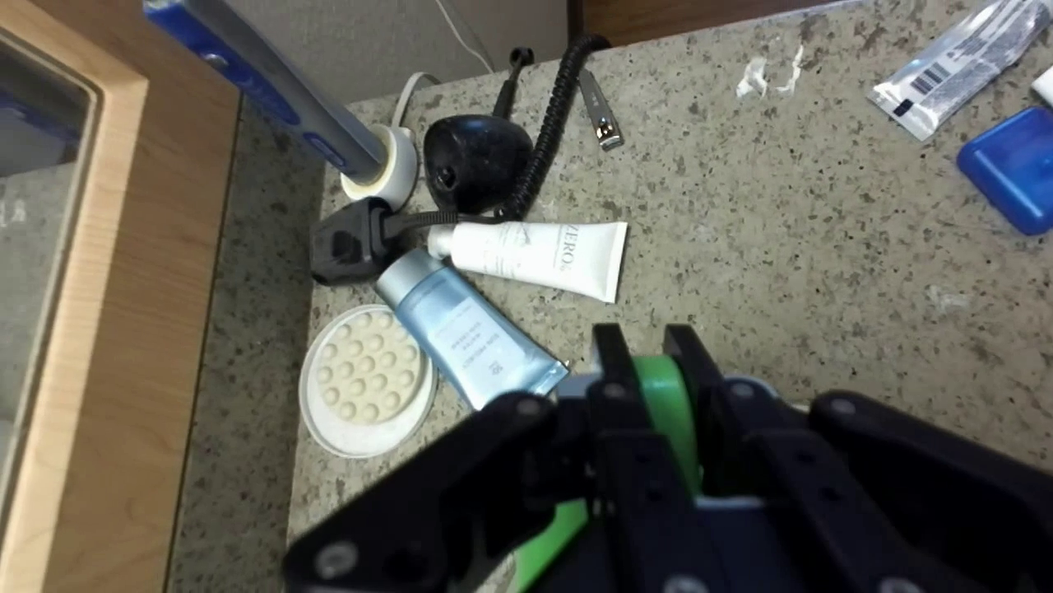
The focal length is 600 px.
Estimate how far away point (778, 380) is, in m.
0.30
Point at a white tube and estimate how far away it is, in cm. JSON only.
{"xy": [534, 255], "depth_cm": 33.3}
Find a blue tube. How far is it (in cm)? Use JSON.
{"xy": [476, 329], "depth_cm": 33.7}
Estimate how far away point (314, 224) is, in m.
0.38
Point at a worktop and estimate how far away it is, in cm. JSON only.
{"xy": [739, 248], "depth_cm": 32.1}
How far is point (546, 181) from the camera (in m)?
0.37
